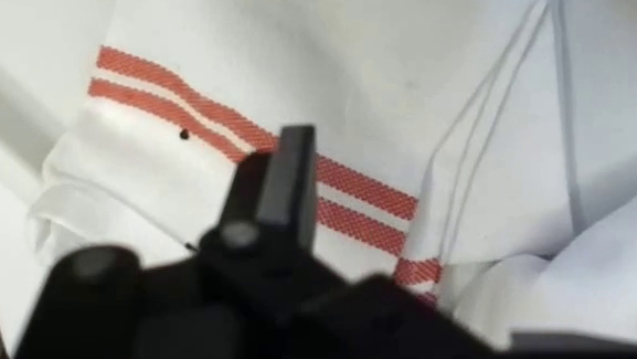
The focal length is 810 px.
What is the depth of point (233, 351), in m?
0.11
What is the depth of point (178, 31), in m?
0.32
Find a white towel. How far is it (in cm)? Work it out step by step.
Location: (359, 29)
Edge pixels: (92, 79), (561, 125)
Size in the image = sqrt((561 - 92)^2 + (125 - 79)^2) = 471 px
Real size ≈ 19.3 cm
Distance = focal length * real size / size in the image = 810 * 19.3 / 471 = 33.2 cm
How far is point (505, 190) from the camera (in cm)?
34.9
